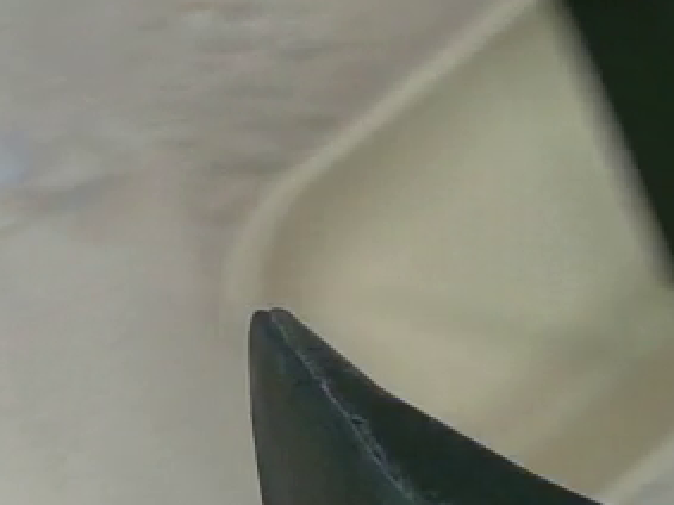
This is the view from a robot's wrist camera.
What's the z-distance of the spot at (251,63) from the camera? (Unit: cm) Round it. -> 27 cm
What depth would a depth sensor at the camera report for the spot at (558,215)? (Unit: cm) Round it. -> 29 cm
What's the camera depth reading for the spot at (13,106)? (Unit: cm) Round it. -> 25 cm
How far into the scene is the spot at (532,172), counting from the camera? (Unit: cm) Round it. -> 28 cm
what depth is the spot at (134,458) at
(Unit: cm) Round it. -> 26 cm
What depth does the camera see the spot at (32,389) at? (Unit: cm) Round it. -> 26 cm
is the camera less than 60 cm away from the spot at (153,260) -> Yes
